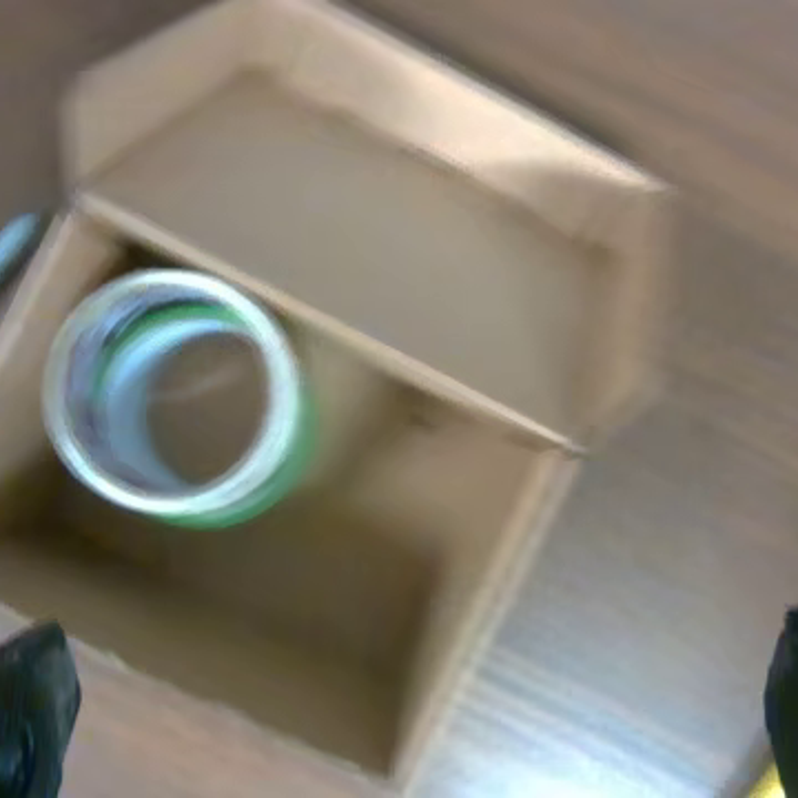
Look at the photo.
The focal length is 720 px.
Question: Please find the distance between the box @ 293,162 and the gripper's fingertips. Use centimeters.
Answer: 24

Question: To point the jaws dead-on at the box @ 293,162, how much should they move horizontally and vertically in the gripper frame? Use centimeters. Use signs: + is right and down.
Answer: (-5, -4)

